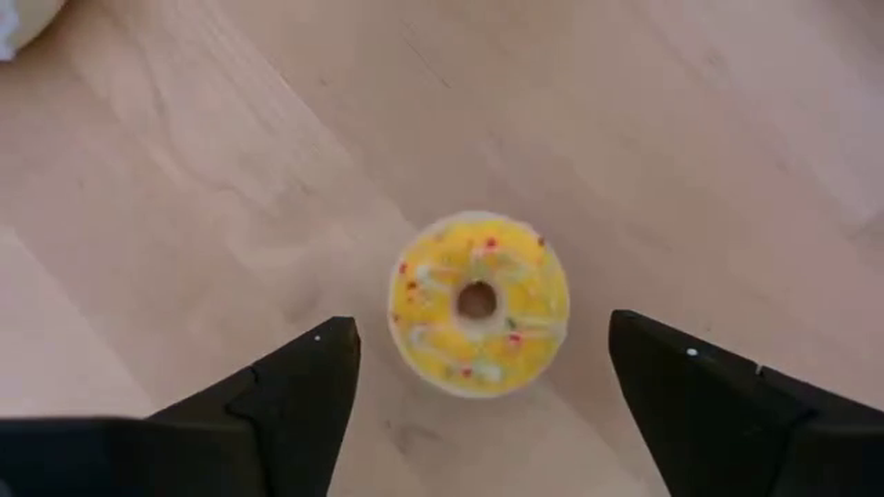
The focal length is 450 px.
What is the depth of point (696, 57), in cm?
13.3
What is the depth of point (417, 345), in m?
0.112
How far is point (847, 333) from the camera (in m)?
0.126
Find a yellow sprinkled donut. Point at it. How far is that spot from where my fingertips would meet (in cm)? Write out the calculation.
Where the fingertips would meet: at (487, 326), depth ≈ 10.9 cm
Yellow sprinkled donut: at (477, 280), depth ≈ 11.6 cm
Ahead = object depth - fingertip depth = 11.6 - 10.9 = 0.7 cm
Right of the fingertips ≈ -0.2 cm
Down from the fingertips ≈ -1.1 cm
Straight-line distance = √(ahead² + right² + down²) = √(0.7² + (-0.2)² + (-1.1)²) = 1.3 cm
